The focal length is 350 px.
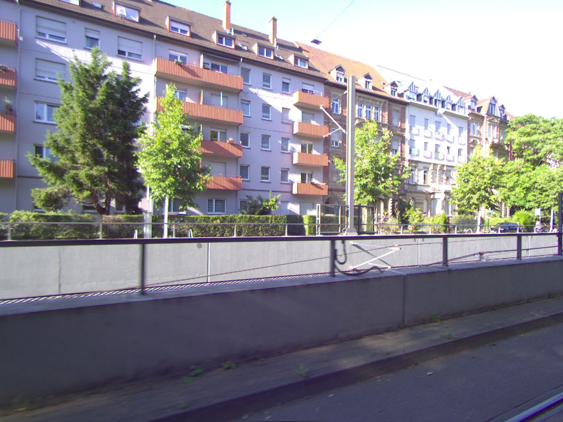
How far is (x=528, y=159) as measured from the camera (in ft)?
156

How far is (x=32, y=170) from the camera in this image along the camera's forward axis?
959 inches

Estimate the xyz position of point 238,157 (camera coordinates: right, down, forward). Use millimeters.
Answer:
(-3947, -4708, 31824)

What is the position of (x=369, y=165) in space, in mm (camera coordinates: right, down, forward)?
(6973, -3476, 27266)

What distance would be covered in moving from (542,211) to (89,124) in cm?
5477

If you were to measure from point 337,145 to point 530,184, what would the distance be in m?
31.8

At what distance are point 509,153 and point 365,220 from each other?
53.2 metres

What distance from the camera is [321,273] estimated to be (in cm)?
1347

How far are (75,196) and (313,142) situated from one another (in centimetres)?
2187

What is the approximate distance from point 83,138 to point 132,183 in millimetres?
3941

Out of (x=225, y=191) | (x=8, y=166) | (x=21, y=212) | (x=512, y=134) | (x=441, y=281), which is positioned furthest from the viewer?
(x=512, y=134)

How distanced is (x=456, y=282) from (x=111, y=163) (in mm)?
21099

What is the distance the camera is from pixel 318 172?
36.3 m

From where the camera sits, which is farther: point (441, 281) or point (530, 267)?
point (530, 267)

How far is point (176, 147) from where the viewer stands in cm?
1844

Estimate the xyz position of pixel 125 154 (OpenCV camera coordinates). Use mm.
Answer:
(-10001, -3457, 22509)

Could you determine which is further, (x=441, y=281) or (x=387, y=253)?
(x=387, y=253)

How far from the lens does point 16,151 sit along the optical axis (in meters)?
23.9

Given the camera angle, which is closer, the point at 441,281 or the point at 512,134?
the point at 441,281

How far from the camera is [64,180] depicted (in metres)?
20.7

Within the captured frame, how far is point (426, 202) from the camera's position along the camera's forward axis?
44715mm

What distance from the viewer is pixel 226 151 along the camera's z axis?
3022cm

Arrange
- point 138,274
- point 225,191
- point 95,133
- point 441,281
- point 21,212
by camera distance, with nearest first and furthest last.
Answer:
point 441,281 → point 138,274 → point 21,212 → point 95,133 → point 225,191
